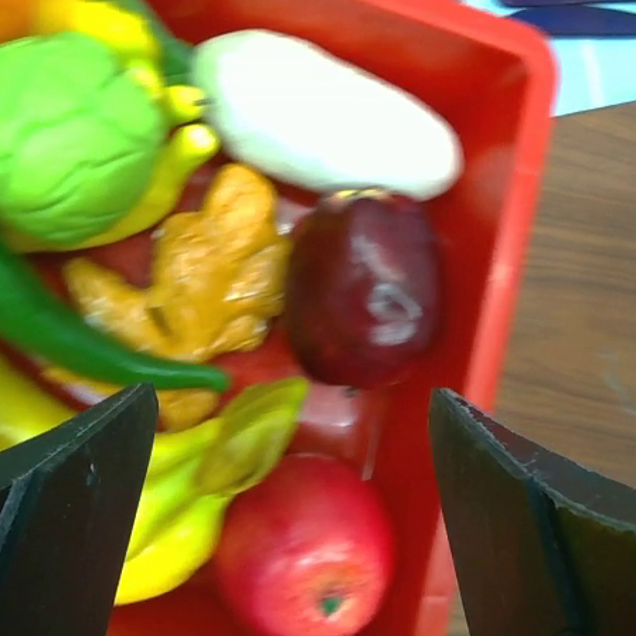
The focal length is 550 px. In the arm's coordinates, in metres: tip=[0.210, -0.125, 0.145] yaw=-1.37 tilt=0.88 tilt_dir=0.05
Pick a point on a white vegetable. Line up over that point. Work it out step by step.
White vegetable: at (293, 111)
Spot straight below the gripper: (263, 377)
Error right in the picture ≈ 0.012 m
Error up in the picture ≈ 0.110 m
Picture right, in the arm's axes = (cos(yaw), sin(yaw)) = (cos(-1.37), sin(-1.37)) = (0.199, -0.980)
Picture up, in the arm's axes = (-sin(yaw), cos(yaw)) = (0.980, 0.199)
Move = error right × picture right + error up × picture up = 0.012 × (0.199, -0.980) + 0.110 × (0.980, 0.199) = (0.110, 0.010) m
Goal = tip + move = (0.210, -0.125) + (0.110, 0.010) = (0.320, -0.115) m
Distance to move = √(0.110² + 0.010²) = 0.110 m
Lined up before the move (within 0.02 m)? 0.110 ≥ 0.02, so no
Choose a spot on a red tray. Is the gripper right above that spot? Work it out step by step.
Red tray: at (483, 68)
Spot straight below the gripper: (263, 377)
Error right in the picture ≈ 0.093 m
Error up in the picture ≈ 0.131 m
Picture right, in the arm's axes = (cos(yaw), sin(yaw)) = (cos(-1.37), sin(-1.37)) = (0.199, -0.980)
Picture up, in the arm's axes = (-sin(yaw), cos(yaw)) = (0.980, 0.199)
Move = error right × picture right + error up × picture up = 0.093 × (0.199, -0.980) + 0.131 × (0.980, 0.199) = (0.147, -0.065) m
Goal = tip + move = (0.210, -0.125) + (0.147, -0.065) = (0.357, -0.190) m
Distance to move = √(0.147² + (-0.065)²) = 0.161 m
Lined up (within 0.02 m)? 0.161 ≥ 0.02, so no
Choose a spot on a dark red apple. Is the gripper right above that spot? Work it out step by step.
Dark red apple: at (303, 557)
Spot straight below the gripper: (263, 377)
Error right in the picture ≈ 0.015 m
Error up in the picture ≈ -0.068 m
Picture right, in the arm's axes = (cos(yaw), sin(yaw)) = (cos(-1.37), sin(-1.37)) = (0.199, -0.980)
Picture up, in the arm's axes = (-sin(yaw), cos(yaw)) = (0.980, 0.199)
Move = error right × picture right + error up × picture up = 0.015 × (0.199, -0.980) + (-0.068) × (0.980, 0.199) = (-0.064, -0.028) m
Goal = tip + move = (0.210, -0.125) + (-0.064, -0.028) = (0.146, -0.153) m
Distance to move = √((-0.064)² + (-0.028)²) = 0.070 m
Lined up (within 0.02 m)? 0.070 ≥ 0.02, so no
